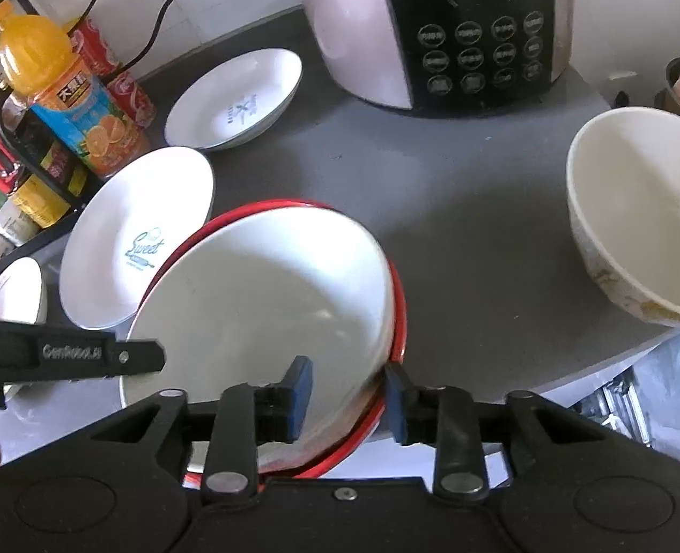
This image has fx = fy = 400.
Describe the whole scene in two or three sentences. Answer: A black gripper is positioned at a white bowl nested with a red-edged one at the edge of a grey countertop. Other white dishes sit around it, with an appliance with round buttons at the back. An orange drink bottle and other containers stand on the left.
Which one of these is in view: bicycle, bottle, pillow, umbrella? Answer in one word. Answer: Bottle
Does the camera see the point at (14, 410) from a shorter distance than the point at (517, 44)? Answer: No
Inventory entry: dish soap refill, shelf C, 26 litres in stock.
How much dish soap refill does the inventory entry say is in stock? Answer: The entry says 26 litres are in stock.
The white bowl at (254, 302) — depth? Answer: Around 0.209 meters
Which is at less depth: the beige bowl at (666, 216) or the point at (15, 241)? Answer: The beige bowl at (666, 216)
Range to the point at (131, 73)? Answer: Around 0.469 meters
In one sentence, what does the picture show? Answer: The picture shows a robotic gripper at a stack of bowls on a grey counter with dishes, drinks and an appliance nearby.
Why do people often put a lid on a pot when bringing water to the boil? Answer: A lid keeps heat in, so the water boils sooner.
